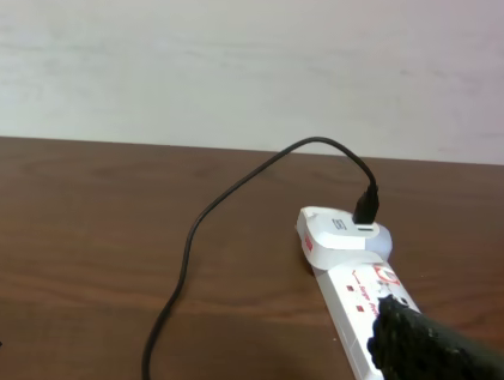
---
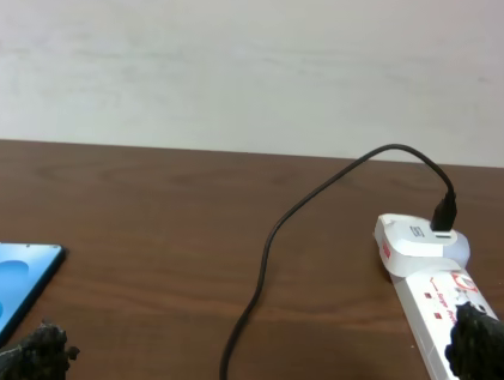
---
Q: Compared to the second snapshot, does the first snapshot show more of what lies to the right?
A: yes
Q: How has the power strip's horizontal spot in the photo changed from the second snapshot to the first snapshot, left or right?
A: left
